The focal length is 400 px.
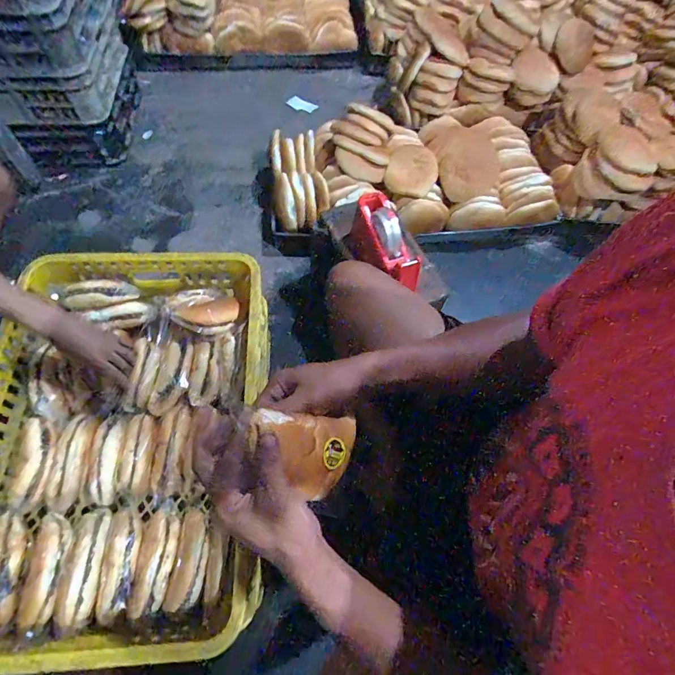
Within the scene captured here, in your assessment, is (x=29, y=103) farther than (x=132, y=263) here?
Yes

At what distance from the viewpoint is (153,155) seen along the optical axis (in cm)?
132.4

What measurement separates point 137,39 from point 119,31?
0.10m

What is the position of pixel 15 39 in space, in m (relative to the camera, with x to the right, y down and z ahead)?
(-0.801, -0.742, 0.999)

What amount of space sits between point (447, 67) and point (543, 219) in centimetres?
58.1

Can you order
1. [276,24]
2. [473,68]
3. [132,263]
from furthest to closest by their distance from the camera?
1. [276,24]
2. [473,68]
3. [132,263]

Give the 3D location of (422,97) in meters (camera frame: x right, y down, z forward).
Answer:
(0.268, -0.755, 1.263)

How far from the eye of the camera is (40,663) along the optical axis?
0.46 m

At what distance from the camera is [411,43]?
53.40 inches

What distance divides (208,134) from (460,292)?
43.21 inches

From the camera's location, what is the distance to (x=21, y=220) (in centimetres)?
111.3

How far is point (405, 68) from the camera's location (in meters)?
1.48

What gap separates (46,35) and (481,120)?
122.5cm

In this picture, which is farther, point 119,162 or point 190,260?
point 119,162

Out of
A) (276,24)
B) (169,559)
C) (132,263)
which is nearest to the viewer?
(169,559)

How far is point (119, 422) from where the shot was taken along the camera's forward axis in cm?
68.3

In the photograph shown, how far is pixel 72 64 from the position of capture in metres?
1.05

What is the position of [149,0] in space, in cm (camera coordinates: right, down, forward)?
(-67.3, -120.6, 143.8)

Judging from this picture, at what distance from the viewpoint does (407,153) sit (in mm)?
1134

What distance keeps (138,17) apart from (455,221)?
1380 millimetres

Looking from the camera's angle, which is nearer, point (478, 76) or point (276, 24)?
point (478, 76)

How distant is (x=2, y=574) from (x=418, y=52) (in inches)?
67.24

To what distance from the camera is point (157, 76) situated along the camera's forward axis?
1.34m
